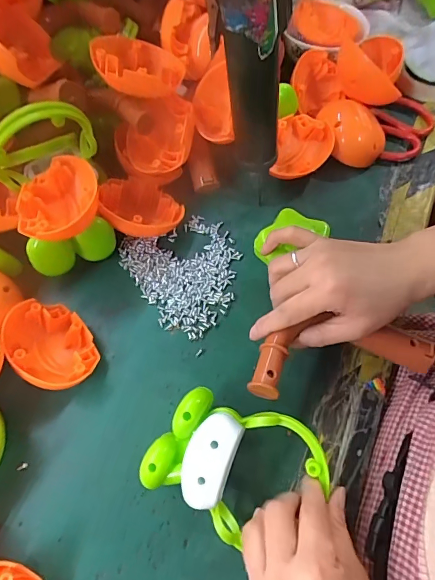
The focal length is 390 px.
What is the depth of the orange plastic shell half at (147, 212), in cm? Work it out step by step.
Opposite edges: (98, 194), (184, 216)
Actual size ≈ 9.3 cm
Size in the image = √((184 - 98)² + (216 - 194)²) = 89 px
Depth = focal length · actual size / size in the image = 390 · 9.3 / 89 = 40.8 cm
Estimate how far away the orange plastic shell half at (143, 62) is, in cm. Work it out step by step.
Opposite edges: (89, 53), (182, 82)
Actual size ≈ 9.4 cm
Size in the image = √((182 - 89)² + (82 - 53)²) = 97 px
Depth = focal length · actual size / size in the image = 390 · 9.4 / 97 = 37.8 cm
